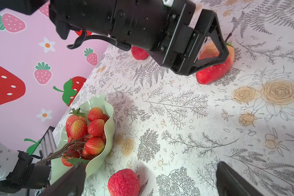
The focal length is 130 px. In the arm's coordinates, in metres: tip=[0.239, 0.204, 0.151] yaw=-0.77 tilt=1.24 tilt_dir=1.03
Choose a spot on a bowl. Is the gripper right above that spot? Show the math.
Bowl: pixel (110, 109)
Going straight down, the gripper lands at: (207, 190)
Error right in the image ≈ -0.179 m
Error up in the image ≈ 0.165 m
Image right, in the arm's axes = (cos(yaw), sin(yaw)) = (cos(-0.77), sin(-0.77)) = (0.718, -0.696)
Image up, in the arm's axes = (-sin(yaw), cos(yaw)) = (0.696, 0.718)
Move = error right × image right + error up × image up = -0.179 × (0.718, -0.696) + 0.165 × (0.696, 0.718) = (-0.014, 0.243) m
Goal = tip + move = (0.239, 0.204) + (-0.014, 0.243) = (0.225, 0.447) m
Distance to move = √((-0.014)² + 0.243²) = 0.243 m
Lined up (within 0.02 m)? 0.243 ≥ 0.02, so no
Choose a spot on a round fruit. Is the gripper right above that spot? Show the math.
Round fruit: pixel (124, 188)
Going straight down, the gripper lands at: (207, 190)
Error right in the image ≈ -0.116 m
Error up in the image ≈ 0.007 m
Image right, in the arm's axes = (cos(yaw), sin(yaw)) = (cos(-0.77), sin(-0.77)) = (0.718, -0.696)
Image up, in the arm's axes = (-sin(yaw), cos(yaw)) = (0.696, 0.718)
Move = error right × image right + error up × image up = -0.116 × (0.718, -0.696) + 0.007 × (0.696, 0.718) = (-0.078, 0.086) m
Goal = tip + move = (0.239, 0.204) + (-0.078, 0.086) = (0.161, 0.290) m
Distance to move = √((-0.078)² + 0.086²) = 0.116 m
Lined up (within 0.02 m)? 0.116 ≥ 0.02, so no
